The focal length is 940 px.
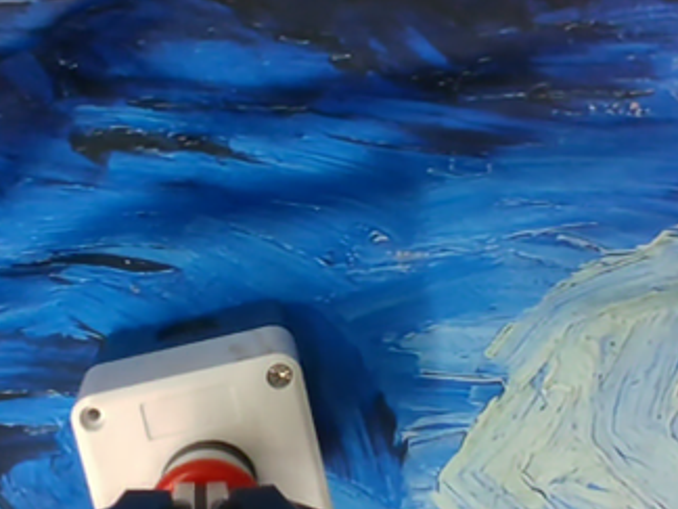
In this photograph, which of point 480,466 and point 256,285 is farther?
point 480,466

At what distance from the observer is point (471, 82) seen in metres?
0.338

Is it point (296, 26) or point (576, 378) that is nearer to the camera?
point (296, 26)

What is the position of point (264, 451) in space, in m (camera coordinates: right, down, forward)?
(-0.023, 0.060, 0.288)

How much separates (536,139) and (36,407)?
206 mm

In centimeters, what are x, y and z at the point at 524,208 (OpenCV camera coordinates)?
(6.6, -1.7, 35.0)

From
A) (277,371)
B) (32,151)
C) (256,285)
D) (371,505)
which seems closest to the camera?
(277,371)

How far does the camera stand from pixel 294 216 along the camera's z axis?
0.341m

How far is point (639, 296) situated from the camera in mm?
362

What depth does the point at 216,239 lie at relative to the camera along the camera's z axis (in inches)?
13.38

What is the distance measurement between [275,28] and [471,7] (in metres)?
0.068

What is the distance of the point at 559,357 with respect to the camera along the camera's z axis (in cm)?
36.4

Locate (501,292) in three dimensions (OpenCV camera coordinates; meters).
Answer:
(0.059, 0.014, 0.356)

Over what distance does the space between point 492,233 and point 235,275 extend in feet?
0.309

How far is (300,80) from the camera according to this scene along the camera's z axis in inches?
13.04

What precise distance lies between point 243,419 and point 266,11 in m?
0.140

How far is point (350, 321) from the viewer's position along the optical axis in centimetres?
35.2

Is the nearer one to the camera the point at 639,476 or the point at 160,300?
the point at 160,300

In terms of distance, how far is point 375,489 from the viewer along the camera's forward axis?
0.367 metres

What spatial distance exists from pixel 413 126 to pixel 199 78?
77 mm

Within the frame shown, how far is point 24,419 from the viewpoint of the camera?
0.344 metres

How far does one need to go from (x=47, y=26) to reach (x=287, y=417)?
0.143 meters

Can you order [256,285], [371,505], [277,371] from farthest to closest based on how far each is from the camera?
[371,505]
[256,285]
[277,371]
